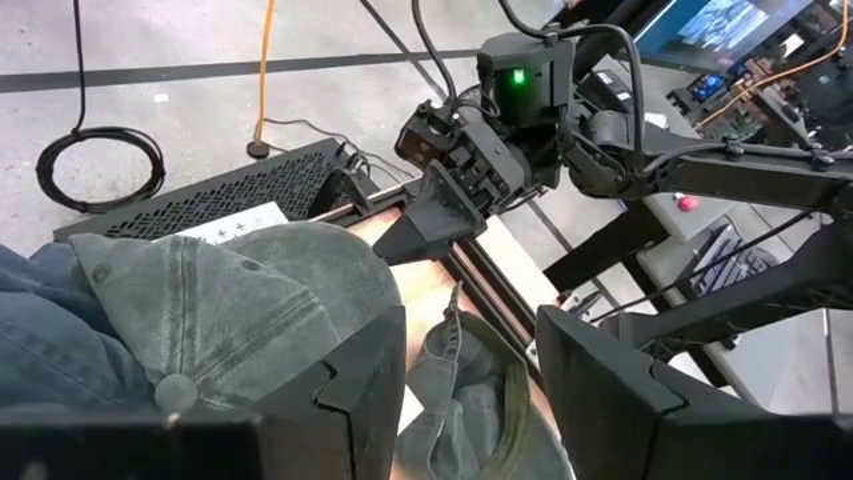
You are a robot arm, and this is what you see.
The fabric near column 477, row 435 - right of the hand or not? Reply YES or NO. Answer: YES
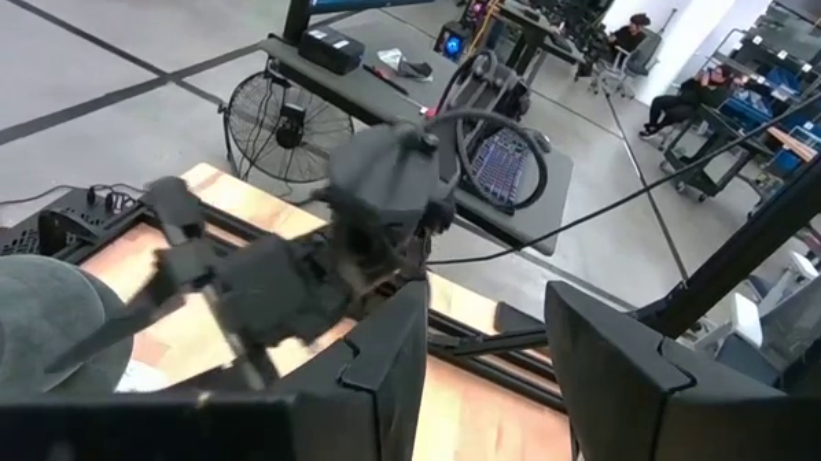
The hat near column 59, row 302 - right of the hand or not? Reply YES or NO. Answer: NO
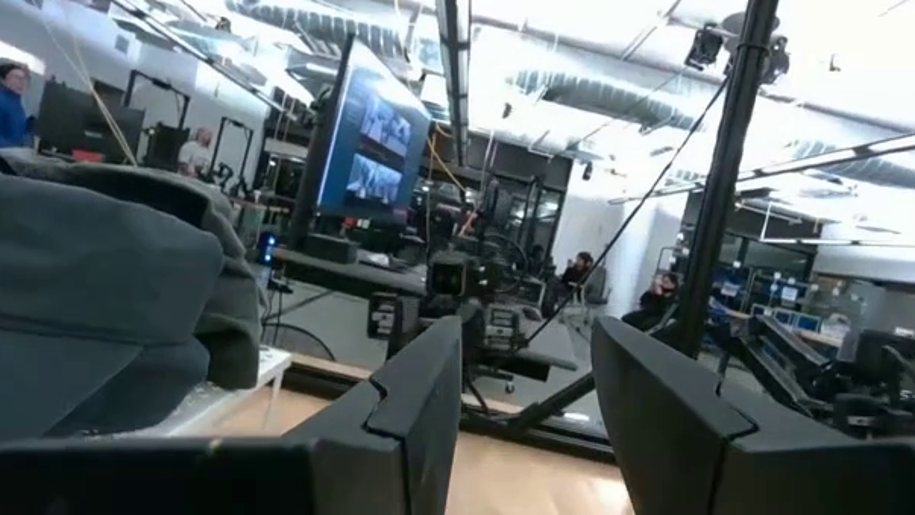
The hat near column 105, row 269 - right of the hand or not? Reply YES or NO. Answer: NO
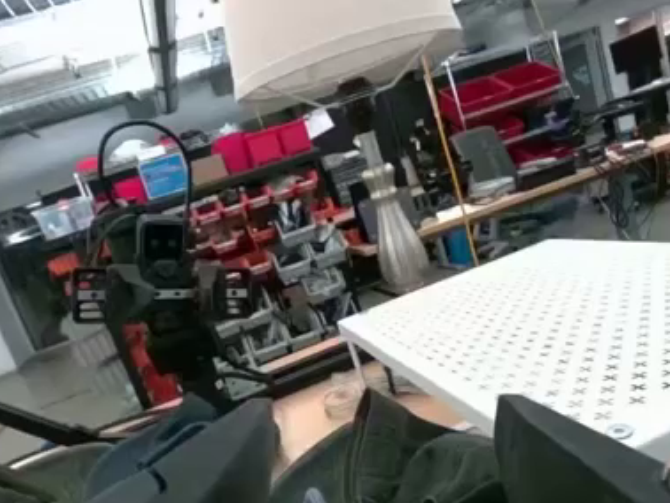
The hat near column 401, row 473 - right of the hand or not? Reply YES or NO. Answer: YES
